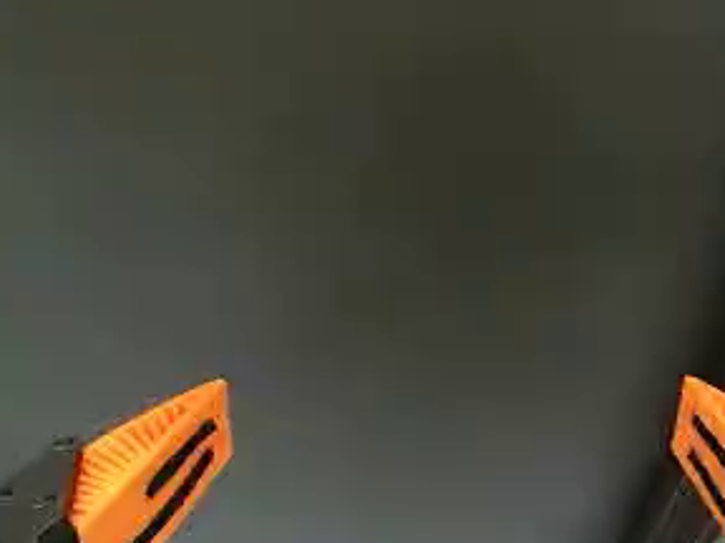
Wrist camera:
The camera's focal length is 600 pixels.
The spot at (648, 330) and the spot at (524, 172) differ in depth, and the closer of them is the spot at (524, 172).
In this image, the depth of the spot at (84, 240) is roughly 43.8 centimetres.
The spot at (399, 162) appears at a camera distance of 35.9 centimetres.
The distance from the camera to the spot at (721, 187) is 33.2 centimetres.
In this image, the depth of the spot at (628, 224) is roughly 35.9 centimetres.
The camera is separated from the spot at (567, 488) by 54.8 centimetres.
